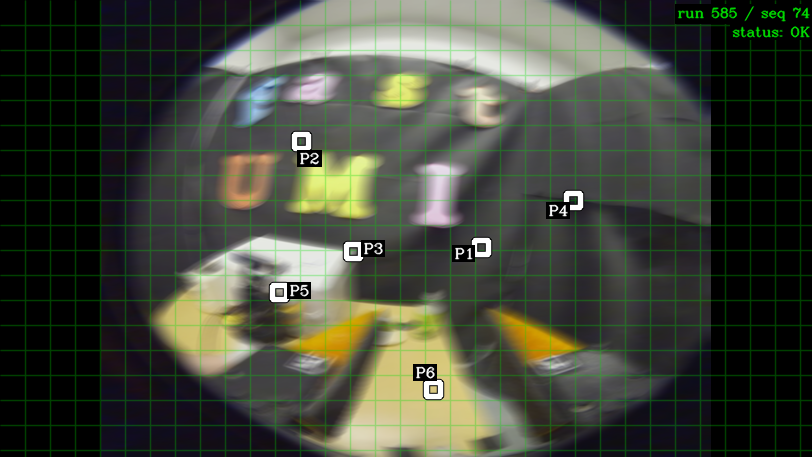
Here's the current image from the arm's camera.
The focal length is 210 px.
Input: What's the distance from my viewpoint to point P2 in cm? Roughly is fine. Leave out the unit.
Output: 79
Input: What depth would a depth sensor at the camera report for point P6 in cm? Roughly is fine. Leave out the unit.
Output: 36
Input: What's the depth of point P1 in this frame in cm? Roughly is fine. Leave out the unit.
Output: 91
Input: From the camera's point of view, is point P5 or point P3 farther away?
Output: point P3
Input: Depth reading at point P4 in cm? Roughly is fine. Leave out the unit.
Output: 62
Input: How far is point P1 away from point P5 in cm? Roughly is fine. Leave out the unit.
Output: 84
